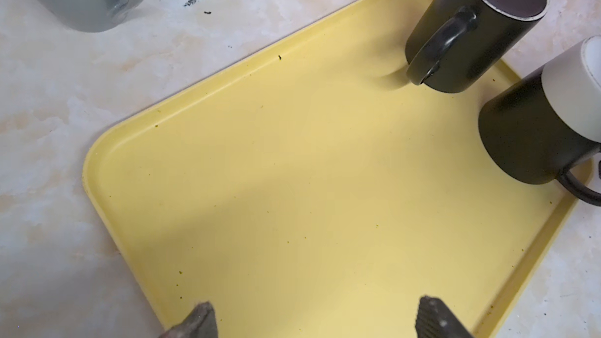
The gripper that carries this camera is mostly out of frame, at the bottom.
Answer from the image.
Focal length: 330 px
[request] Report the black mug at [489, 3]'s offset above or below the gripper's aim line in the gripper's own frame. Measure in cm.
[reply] Up 5.9 centimeters.
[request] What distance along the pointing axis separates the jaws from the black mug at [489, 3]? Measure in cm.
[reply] 20.2 centimeters.
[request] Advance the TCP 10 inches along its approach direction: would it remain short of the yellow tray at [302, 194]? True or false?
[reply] False.
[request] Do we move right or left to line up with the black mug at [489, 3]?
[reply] Right.
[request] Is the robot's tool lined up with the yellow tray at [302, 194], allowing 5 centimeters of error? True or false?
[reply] False.
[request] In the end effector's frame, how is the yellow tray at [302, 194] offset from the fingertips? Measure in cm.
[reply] Left 0.9 centimeters, down 6.4 centimeters, forward 14.5 centimeters.
